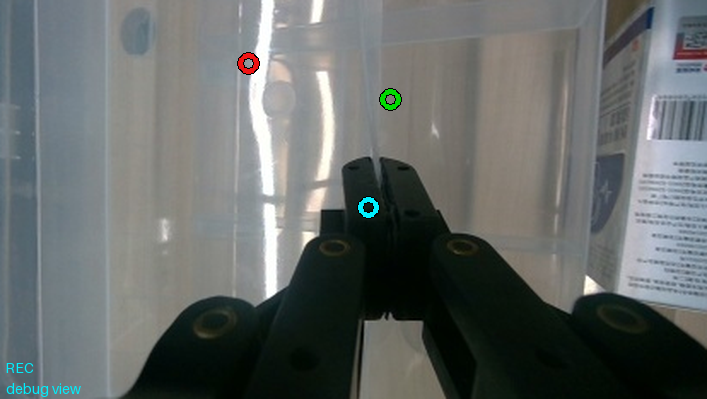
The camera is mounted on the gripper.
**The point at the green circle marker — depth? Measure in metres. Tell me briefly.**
Maybe 0.291 m.

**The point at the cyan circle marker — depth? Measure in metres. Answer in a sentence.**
That's 0.095 m.

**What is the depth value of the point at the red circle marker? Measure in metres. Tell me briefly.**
Maybe 0.292 m.

